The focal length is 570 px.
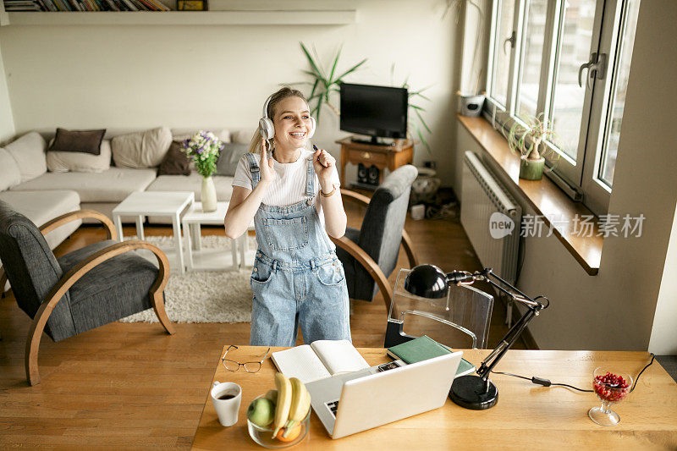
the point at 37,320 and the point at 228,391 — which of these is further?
the point at 37,320

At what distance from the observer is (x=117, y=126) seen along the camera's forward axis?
5.84 metres

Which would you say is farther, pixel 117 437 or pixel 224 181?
pixel 224 181

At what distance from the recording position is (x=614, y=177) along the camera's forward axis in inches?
82.0

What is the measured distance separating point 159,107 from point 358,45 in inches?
83.3

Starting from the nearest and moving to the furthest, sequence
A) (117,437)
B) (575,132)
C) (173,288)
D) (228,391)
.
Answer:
(228,391) → (117,437) → (575,132) → (173,288)

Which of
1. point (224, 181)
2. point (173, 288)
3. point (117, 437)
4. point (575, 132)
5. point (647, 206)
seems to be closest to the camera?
point (647, 206)

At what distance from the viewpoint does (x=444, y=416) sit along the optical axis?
1.49 m

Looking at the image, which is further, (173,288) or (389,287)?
(173,288)

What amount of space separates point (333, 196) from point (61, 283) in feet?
5.27

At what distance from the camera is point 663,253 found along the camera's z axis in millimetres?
1747

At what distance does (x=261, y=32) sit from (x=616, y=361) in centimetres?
472

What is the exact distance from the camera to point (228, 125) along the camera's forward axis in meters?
5.84

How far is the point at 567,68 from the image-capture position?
10.5 ft

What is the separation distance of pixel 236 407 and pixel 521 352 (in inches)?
35.7

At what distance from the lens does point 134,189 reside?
487cm

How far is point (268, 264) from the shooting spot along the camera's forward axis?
1.98m

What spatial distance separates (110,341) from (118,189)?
204 cm

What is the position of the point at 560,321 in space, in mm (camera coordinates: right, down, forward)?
(1052, 453, 2680)

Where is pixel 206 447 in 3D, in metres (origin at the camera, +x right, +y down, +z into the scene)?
(-0.32, 0.54, 1.38)

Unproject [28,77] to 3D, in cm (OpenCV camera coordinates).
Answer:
(-311, -148, 567)

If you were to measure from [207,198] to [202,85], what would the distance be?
81.7 inches

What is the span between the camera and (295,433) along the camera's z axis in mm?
1371
